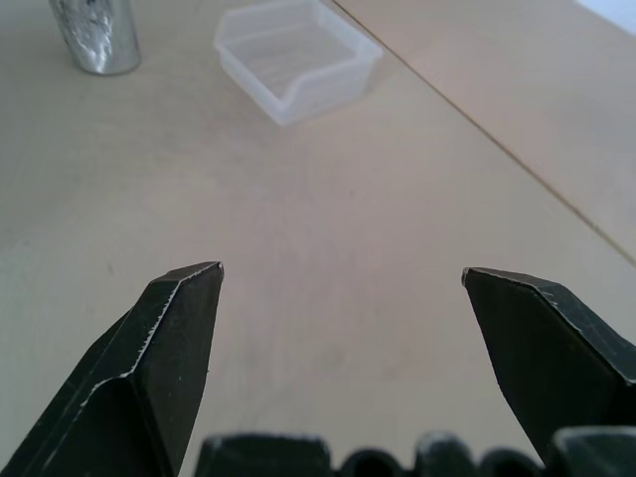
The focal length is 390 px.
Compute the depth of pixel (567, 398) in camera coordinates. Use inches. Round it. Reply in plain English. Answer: From the lens, pixel (567, 398) is about 3in away.
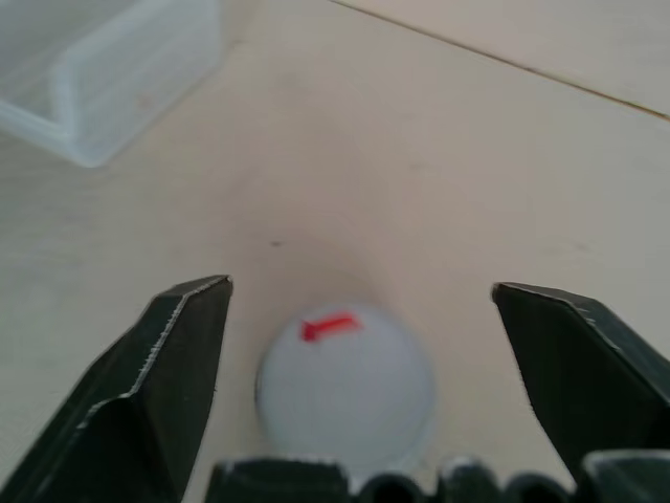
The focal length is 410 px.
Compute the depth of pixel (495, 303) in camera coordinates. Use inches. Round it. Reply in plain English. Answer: From the lens, pixel (495, 303) is about 4in away.
